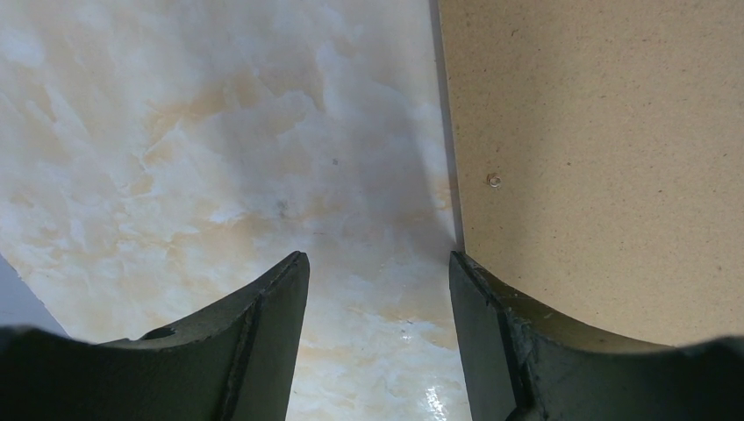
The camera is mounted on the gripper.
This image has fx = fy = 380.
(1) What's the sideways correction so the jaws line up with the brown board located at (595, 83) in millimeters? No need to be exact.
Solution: right by 66mm
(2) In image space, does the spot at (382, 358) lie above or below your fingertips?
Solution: below
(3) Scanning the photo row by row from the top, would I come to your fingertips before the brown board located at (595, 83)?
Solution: no
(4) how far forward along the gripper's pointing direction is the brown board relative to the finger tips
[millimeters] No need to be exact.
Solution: approx. 22mm
